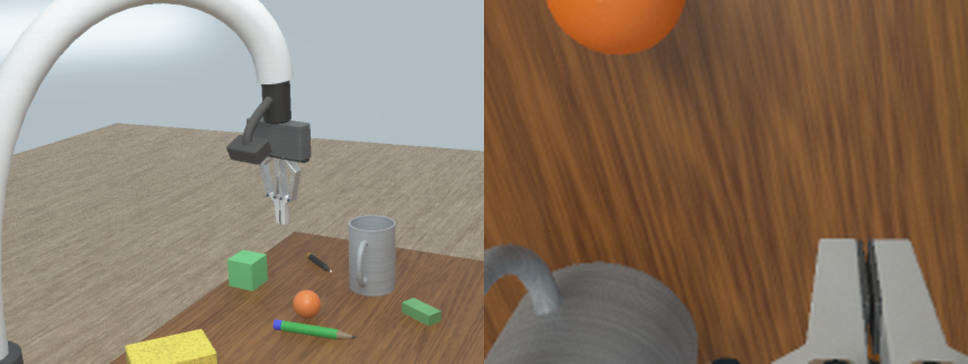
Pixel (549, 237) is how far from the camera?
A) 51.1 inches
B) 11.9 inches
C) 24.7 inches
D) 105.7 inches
B
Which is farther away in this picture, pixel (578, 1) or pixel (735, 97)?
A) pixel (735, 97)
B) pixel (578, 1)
A
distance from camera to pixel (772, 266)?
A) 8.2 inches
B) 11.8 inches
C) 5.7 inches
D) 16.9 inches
B
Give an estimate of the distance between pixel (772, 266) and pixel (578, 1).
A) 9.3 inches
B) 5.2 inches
B
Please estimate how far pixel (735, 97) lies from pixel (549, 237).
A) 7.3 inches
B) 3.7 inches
B
